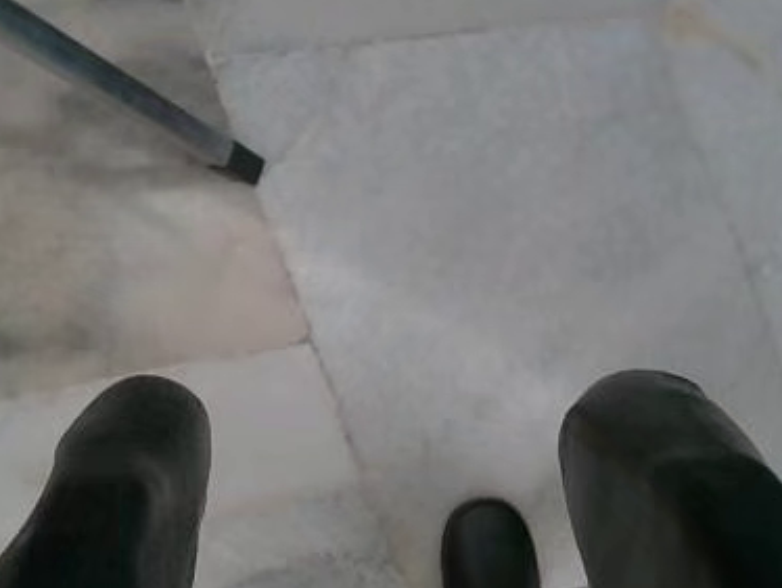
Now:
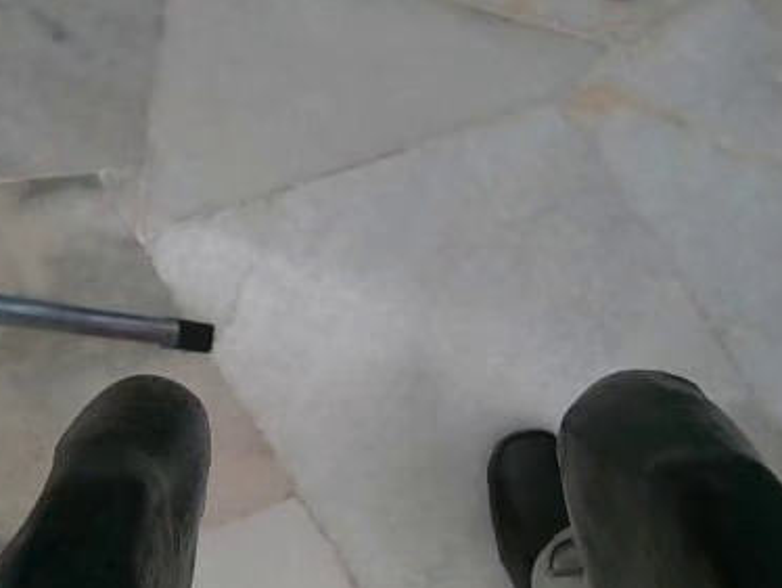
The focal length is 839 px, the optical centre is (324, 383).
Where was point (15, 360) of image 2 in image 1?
[55, 152]
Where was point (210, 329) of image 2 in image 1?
[260, 163]
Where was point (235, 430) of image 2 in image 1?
[263, 266]
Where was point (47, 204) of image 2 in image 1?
[121, 3]
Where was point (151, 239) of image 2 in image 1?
[220, 64]
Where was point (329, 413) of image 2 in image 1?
[360, 269]
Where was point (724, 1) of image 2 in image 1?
out of view
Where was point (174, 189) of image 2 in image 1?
[253, 17]
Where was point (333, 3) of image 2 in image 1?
out of view
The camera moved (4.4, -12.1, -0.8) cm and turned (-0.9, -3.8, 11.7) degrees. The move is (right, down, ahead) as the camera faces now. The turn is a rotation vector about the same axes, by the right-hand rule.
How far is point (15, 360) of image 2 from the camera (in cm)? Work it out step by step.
Match in image 1: (55, 152)
Lens distortion: small
Without the rotation = (55, 152) rotated by (0.9, 3.8, -11.7) degrees = (72, 196)
Disparity in y = 196 - 360 = -164 px
Pixels from centre = 196 - 383 = -187 px
Depth = (focal length × move down - pixels from centre × move ahead) / disparity = (839 × (-12.1) - (-187) × (-0.8)) / (-164) = (-10151.9 - 149.6) / (-164) = -10301.5 / (-164) = 62.8 cm
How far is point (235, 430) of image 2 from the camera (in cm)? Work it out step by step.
Match in image 1: (263, 266)
Lens distortion: small
Without the rotation = (263, 266) rotated by (0.9, 3.8, -11.7) degrees = (295, 262)
Disparity in y = 262 - 430 = -168 px
Pixels from centre = 262 - 383 = -121 px
Depth = (focal length × move down - pixels from centre × move ahead) / disparity = (839 × (-12.1) - (-121) × (-0.8)) / (-168) = (-10151.9 - 96.8) / (-168) = -10248.7 / (-168) = 61.0 cm
